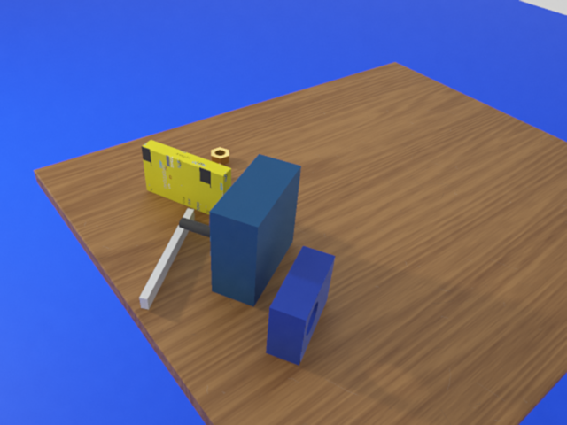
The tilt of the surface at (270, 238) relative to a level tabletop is 90°.
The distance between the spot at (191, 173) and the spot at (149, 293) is 0.210 meters.
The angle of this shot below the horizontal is 39°.
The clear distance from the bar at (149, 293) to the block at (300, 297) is 0.166 meters.
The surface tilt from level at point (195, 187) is 90°.
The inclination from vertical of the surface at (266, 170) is 90°.
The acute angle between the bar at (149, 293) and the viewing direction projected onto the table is 7°.
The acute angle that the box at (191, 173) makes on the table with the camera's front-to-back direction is 67°.
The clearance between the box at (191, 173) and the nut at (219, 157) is 0.104 meters.
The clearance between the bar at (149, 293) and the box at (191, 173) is 0.021 meters.
